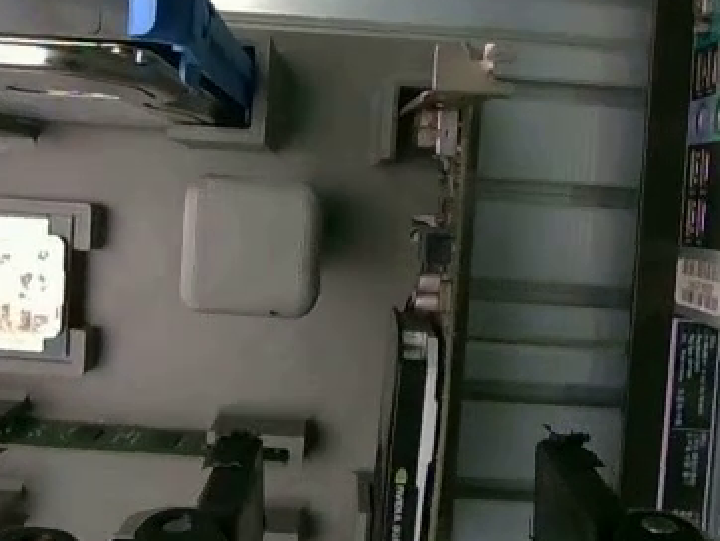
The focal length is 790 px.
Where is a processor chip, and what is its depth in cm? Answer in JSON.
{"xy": [6, 263], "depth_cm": 28.7}
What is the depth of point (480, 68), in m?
0.182
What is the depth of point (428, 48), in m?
0.301
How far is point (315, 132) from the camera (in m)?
0.302
